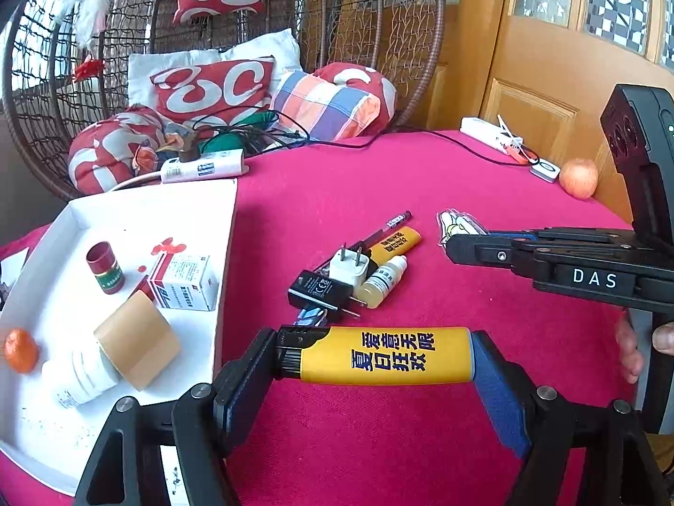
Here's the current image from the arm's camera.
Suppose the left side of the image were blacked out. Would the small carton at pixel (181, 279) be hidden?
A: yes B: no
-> A
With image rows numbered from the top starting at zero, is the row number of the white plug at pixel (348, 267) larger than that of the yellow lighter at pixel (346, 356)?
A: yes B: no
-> B
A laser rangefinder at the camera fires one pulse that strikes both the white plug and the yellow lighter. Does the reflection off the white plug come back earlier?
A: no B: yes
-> A
